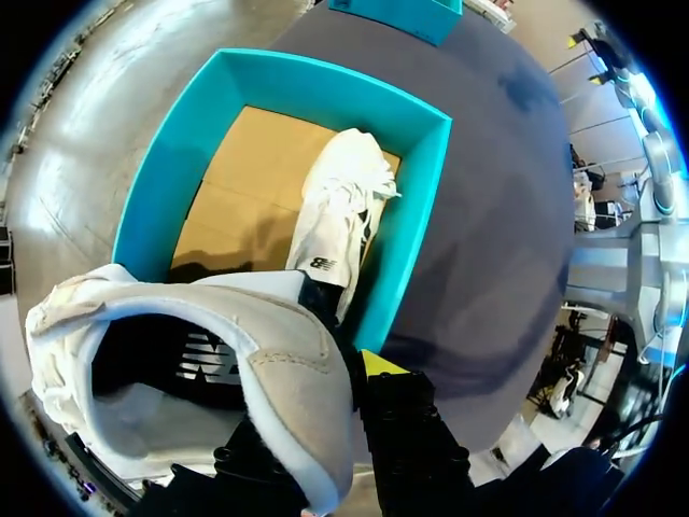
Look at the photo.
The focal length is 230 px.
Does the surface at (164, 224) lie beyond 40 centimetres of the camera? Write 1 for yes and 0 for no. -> 0
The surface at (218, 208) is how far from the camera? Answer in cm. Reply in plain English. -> Seen from the camera, the surface at (218, 208) lies at a depth of 29.2 centimetres.
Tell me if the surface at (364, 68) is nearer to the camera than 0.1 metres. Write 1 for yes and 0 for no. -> 0
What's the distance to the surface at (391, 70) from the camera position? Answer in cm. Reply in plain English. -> The camera sees the surface at (391, 70) at a depth of 32.8 centimetres.
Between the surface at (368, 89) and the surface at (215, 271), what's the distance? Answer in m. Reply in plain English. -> The actual distance between the surface at (368, 89) and the surface at (215, 271) is close to 0.312 metres.
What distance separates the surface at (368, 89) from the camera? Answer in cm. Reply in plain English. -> The distance between the lens and the surface at (368, 89) is 19.9 centimetres.
